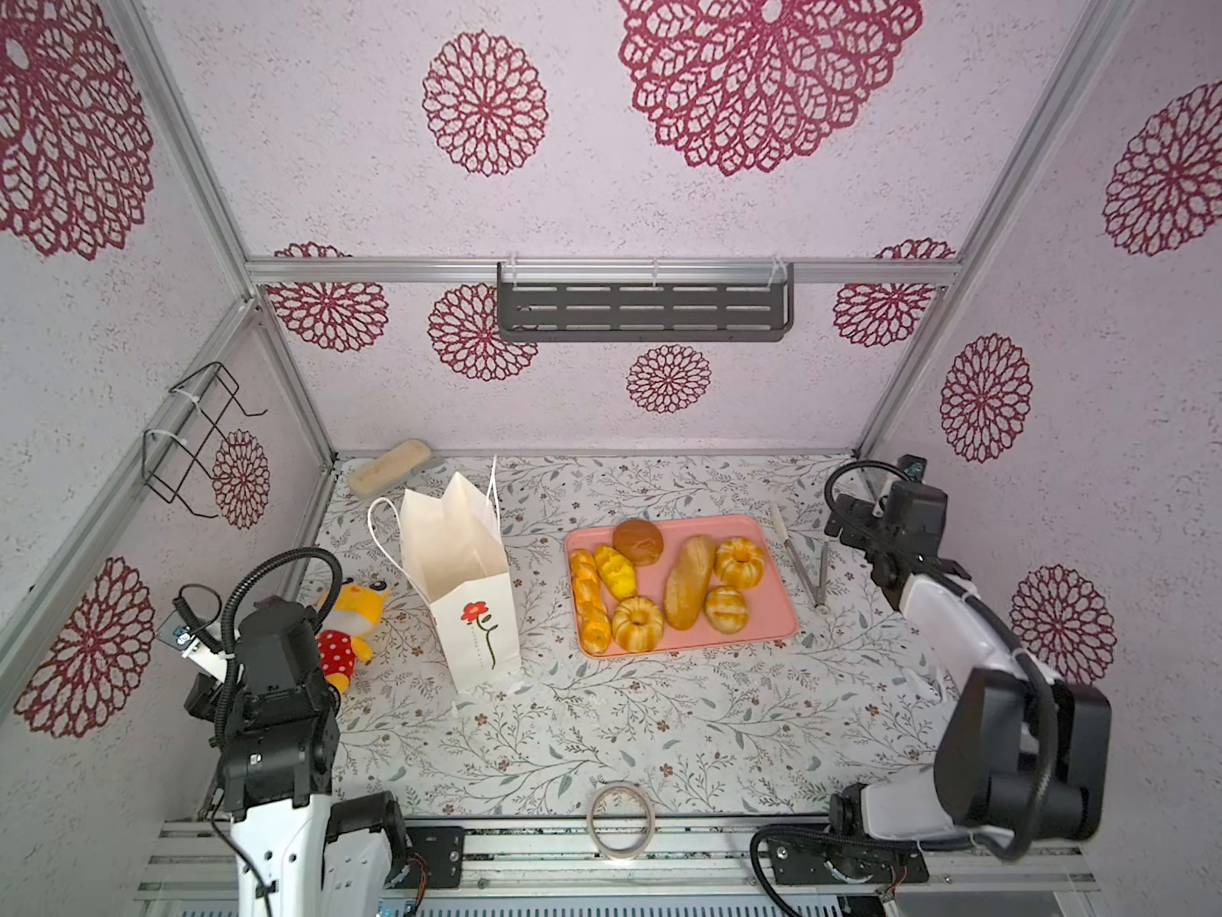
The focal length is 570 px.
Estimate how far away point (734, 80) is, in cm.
76.2
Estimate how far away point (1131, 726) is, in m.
0.695
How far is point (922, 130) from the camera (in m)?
0.807
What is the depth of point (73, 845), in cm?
64.4
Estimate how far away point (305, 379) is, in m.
1.125
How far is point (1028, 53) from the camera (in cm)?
74.2
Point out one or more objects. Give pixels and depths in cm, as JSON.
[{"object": "short twisted fake bread", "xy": [618, 571], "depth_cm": 100.6}, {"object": "ring shaped fake bread", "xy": [739, 562], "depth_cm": 101.6}, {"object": "brown round fake bun", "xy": [636, 538], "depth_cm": 104.5}, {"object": "clear tape roll", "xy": [649, 806], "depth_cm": 77.8}]
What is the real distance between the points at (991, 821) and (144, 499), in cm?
93.8
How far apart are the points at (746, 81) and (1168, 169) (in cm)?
49.5
